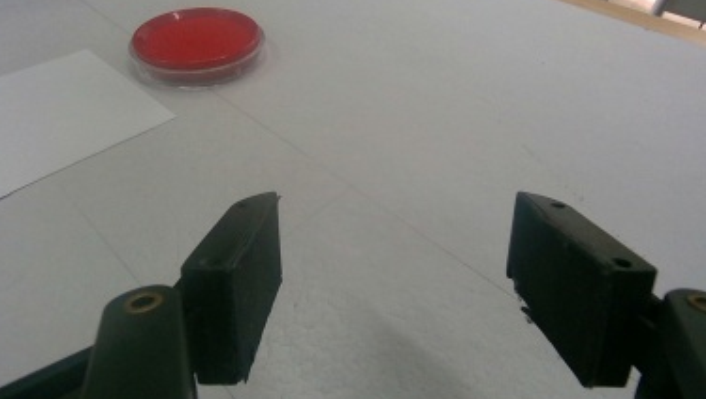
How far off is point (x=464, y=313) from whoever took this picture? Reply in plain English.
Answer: Measured from the camera, point (x=464, y=313) is 14.8 cm away.
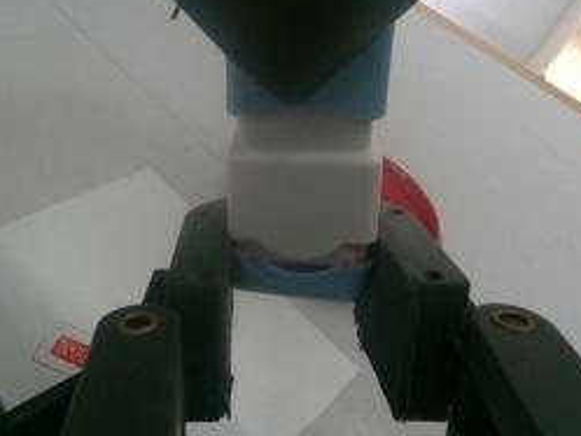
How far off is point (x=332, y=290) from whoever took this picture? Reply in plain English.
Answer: Measured from the camera, point (x=332, y=290) is 9.3 cm away.
